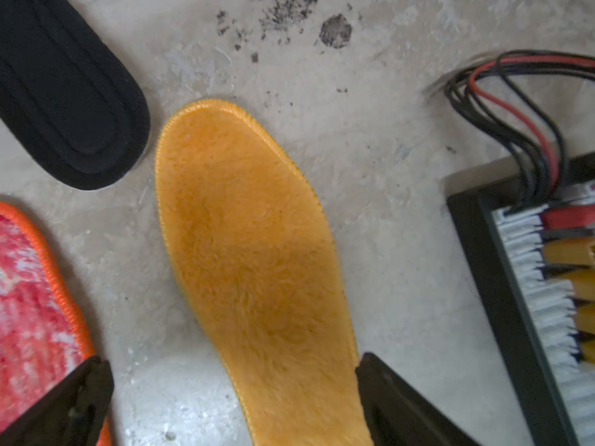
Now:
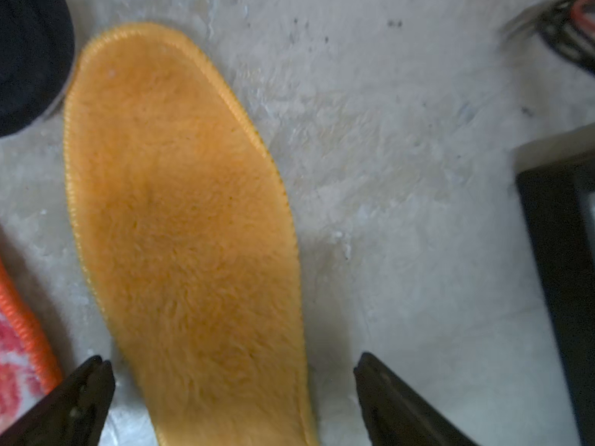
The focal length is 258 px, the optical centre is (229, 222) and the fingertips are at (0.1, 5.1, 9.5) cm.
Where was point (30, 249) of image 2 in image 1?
[77, 259]
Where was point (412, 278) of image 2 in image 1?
[366, 281]
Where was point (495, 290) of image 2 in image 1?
[437, 290]
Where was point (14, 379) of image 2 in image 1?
[63, 353]
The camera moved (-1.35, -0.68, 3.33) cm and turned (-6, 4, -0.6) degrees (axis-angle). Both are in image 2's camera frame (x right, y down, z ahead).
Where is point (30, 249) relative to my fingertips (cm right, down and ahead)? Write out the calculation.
Same point in image 1: (77, 259)
Lens distortion: small
With the camera's turn undone = (77, 259) rotated by (6, -4, 0.6) degrees = (53, 231)
Shift in x = 53 − 30 = 23 px
Pixels from centre = 53 − 229 = -176 px
Depth = (focal length × move right − pixels from centre × move ahead) / shift = (258 × (-1.35) − (-176) × 3.33) / 23 = (-348.3 − (-586.08)) / 23 = 237.78 / 23 = 10.3 cm
Right of the camera = (x − centre x) × depth / focal length = (30 − 229) × 10.3 / 258 = -7.9 cm
Down from the camera = (y − centre y) × depth / focal length = (249 − 222) × 10.3 / 258 = 1.1 cm
Offset = (right, down, depth) − fingertips = (-7.9, 1.1, 10.3) − (0.1, 5.1, 9.5) = (-8.0, -4.0, 0.8) cm
If I closed now, would that point be between the fingertips? no
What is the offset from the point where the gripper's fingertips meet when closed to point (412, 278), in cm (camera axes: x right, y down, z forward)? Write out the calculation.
Same point in image 1: (366, 281)
Lens distortion: small
With the camera's turn undone = (366, 281) rotated by (6, -4, 0.6) degrees = (341, 253)
Shift in x = 341 − 412 = -71 px
Pixels from centre = 341 − 229 = 112 px
Depth = (focal length × move right − pixels from centre × move ahead) / shift = (258 × (-1.35) − 112 × 3.33) / (-71) = (-348.3 − 372.96) / (-71) = -721.26 / (-71) = 10.2 cm
Right of the camera = (x − centre x) × depth / focal length = (412 − 229) × 10.2 / 258 = 7.2 cm
Down from the camera = (y − centre y) × depth / focal length = (278 − 222) × 10.2 / 258 = 2.2 cm
Offset = (right, down, depth) − fingertips = (7.2, 2.2, 10.2) − (0.1, 5.1, 9.5) = (7.1, -2.9, 0.7) cm
If I closed now, would that point be between the fingertips? no
